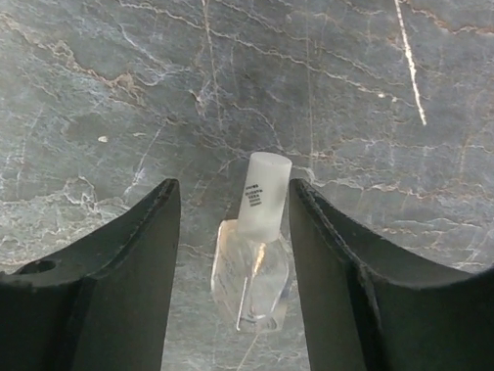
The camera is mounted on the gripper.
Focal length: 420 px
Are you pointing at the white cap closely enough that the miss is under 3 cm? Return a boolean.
true
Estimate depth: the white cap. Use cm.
15.7
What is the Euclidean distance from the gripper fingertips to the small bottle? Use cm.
3.3
